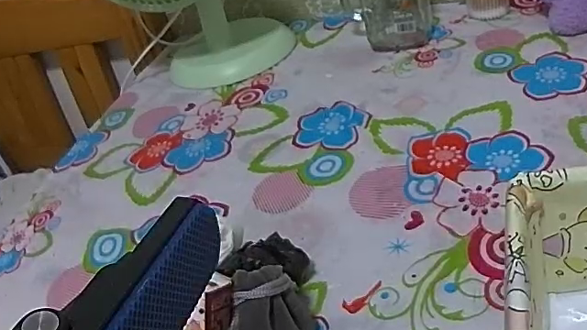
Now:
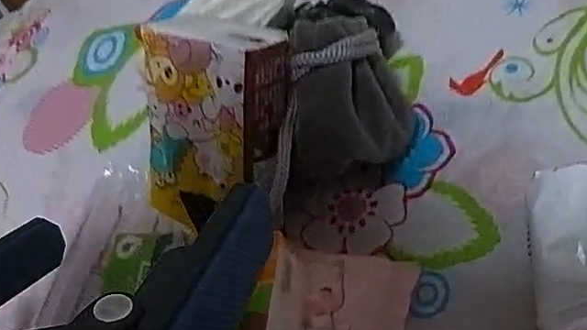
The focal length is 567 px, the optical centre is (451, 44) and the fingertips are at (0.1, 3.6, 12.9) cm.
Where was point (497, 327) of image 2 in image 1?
out of view
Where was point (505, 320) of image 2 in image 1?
out of view
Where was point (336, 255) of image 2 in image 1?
out of view
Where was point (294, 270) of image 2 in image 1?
out of view
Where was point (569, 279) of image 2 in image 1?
out of view
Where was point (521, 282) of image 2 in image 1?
out of view
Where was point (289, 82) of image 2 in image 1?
[232, 306]
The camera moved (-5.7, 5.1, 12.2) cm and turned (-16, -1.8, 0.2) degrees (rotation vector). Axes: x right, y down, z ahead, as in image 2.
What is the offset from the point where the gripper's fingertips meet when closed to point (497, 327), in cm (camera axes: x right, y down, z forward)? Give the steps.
Same point in image 1: out of view, so can't triangulate
Estimated depth ~ 15.9 cm
Right of the camera ~ 1.4 cm
Down from the camera ~ 8.7 cm
Offset = (right, down, depth) - fingertips = (1.4, 8.7, 15.9) - (0.1, 3.6, 12.9) = (1.3, 5.1, 3.0) cm
Would closing now pinch that exact spot? no
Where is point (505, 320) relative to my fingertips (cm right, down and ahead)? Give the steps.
Same point in image 1: out of view, so can't triangulate
Estimated depth ~ 16.1 cm
Right of the camera ~ 1.7 cm
Down from the camera ~ 8.6 cm
Offset = (right, down, depth) - fingertips = (1.7, 8.6, 16.1) - (0.1, 3.6, 12.9) = (1.6, 5.0, 3.2) cm
Would closing now pinch that exact spot? no
